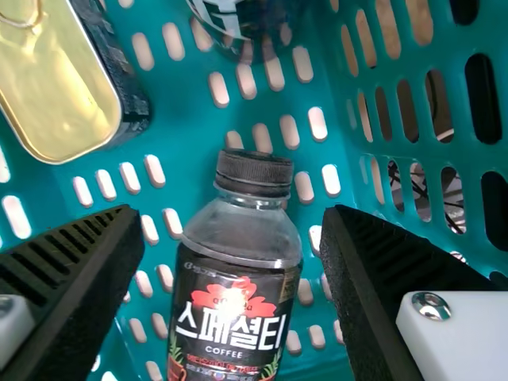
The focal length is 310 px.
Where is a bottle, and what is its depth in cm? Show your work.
Location: (230, 317)
Edge pixels: (176, 262), (299, 275)
Size in the image = sqrt((299 - 176)^2 + (275 - 262)^2) = 124 px
Physical size: about 6.0 cm
Distance = focal length * physical size / size in the image = 310 * 6.0 / 124 = 15.0 cm
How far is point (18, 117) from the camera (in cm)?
15.0
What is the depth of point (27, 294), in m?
0.075
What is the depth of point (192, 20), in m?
0.185
